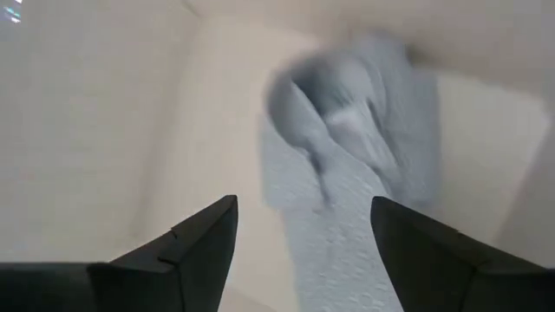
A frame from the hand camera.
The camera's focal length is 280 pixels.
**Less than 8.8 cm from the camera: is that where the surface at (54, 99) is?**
No.

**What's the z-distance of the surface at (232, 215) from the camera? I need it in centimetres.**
9.5

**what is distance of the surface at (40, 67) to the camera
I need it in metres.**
0.183

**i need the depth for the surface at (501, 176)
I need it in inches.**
8.8

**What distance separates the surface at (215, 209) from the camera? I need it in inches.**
3.5

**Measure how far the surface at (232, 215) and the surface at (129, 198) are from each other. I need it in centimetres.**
23.8

